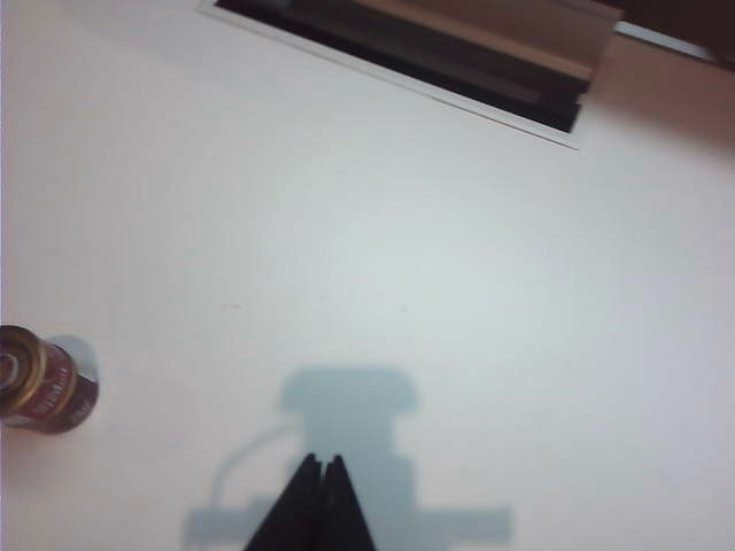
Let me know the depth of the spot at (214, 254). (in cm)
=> The camera is separated from the spot at (214, 254) by 41.6cm.
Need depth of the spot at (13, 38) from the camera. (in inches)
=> The camera is separated from the spot at (13, 38) by 20.3in.
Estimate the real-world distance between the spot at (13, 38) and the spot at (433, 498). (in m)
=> From the spot at (13, 38) to the spot at (433, 498) it is 0.577m.
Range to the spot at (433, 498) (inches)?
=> The spot at (433, 498) lies at roughly 13.4in from the camera.
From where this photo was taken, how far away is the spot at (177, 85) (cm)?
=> Measured from the camera, the spot at (177, 85) is 49.1cm away.
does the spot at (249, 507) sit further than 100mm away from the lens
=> yes
